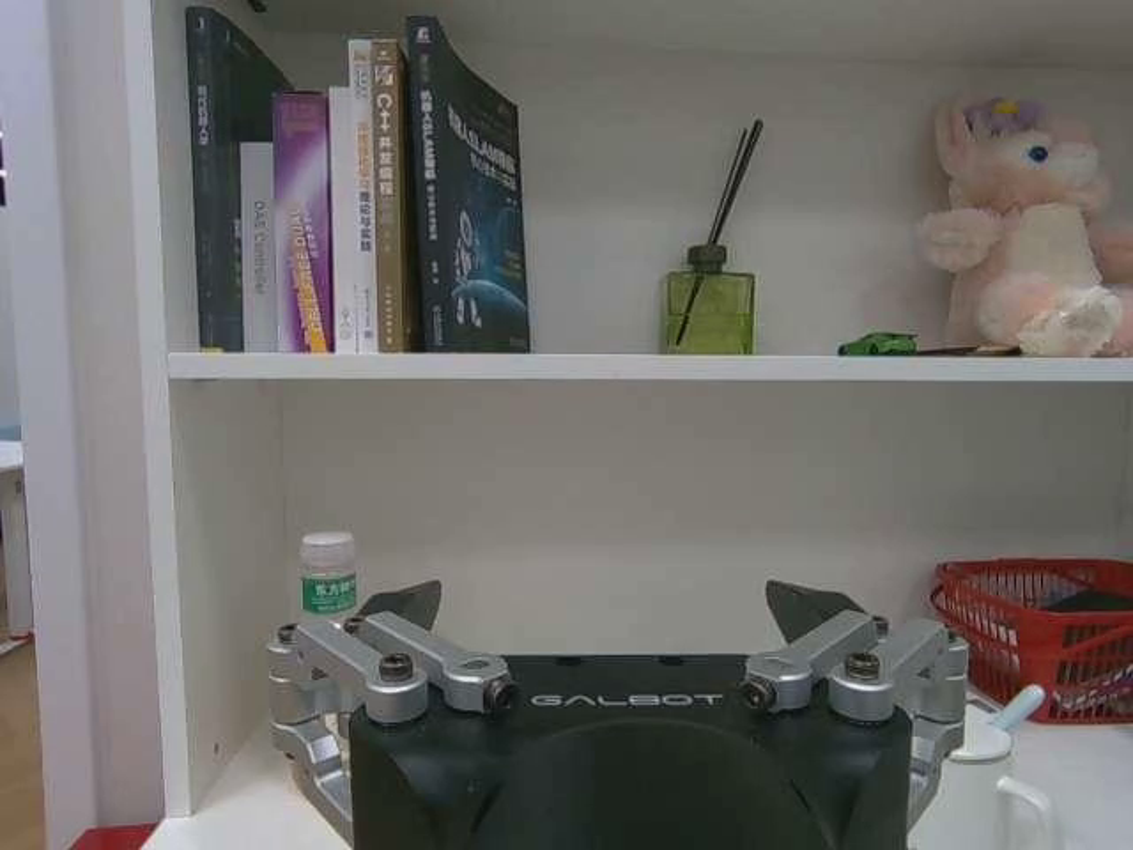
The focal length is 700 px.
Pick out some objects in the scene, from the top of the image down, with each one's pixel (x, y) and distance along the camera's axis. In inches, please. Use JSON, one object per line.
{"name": "book", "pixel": [360, 50], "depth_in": 20.6}
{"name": "book", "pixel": [232, 84], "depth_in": 21.3}
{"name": "book", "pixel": [301, 119], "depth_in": 21.3}
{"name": "book", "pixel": [342, 137], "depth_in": 21.2}
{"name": "book", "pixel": [255, 158], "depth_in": 21.7}
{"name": "pink plush toy", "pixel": [1020, 243], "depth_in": 26.3}
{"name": "book", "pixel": [471, 255], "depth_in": 23.5}
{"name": "book", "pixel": [397, 273], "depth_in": 21.0}
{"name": "green glass diffuser bottle", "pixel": [709, 309], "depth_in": 28.4}
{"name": "small green toy", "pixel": [877, 342], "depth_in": 24.3}
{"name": "white bottle", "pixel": [330, 578], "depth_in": 21.1}
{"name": "red plastic basket", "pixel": [1084, 661], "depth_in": 25.2}
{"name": "white mug", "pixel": [976, 801], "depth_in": 17.1}

